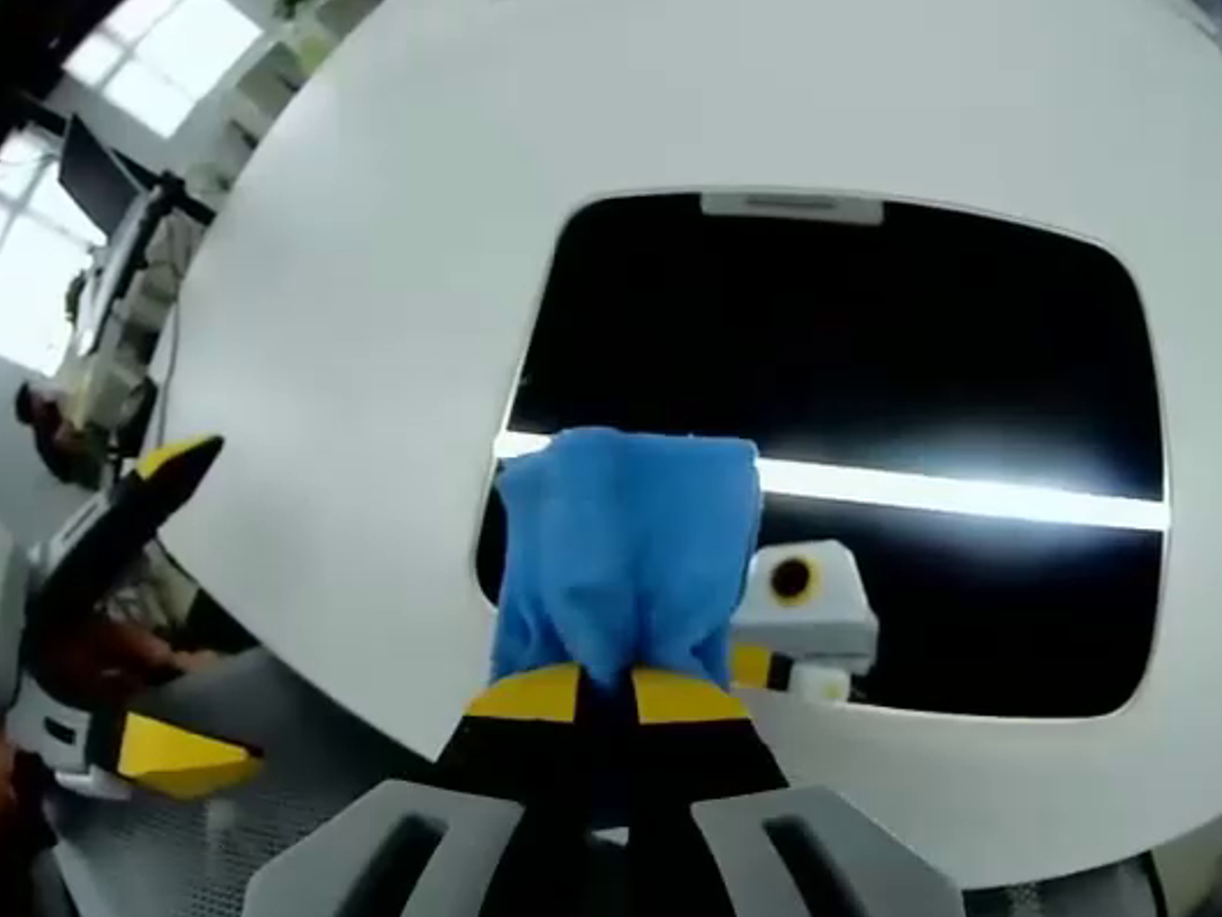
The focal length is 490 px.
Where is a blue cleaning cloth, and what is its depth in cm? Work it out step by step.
Pixel: (629, 525)
Opposite edges: (507, 555), (747, 561)
Span in pixels = sqrt((747 - 507)**2 + (561 - 555)**2) = 240 px
Physical span ~ 6.0 cm
Distance from the camera = focal length * physical span / span in pixels = 490 * 6.0 / 240 = 12.2 cm
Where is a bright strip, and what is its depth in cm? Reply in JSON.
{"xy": [793, 479], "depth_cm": 12.7}
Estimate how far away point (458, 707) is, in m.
0.156
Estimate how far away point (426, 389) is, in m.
0.199
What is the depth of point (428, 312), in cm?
21.3
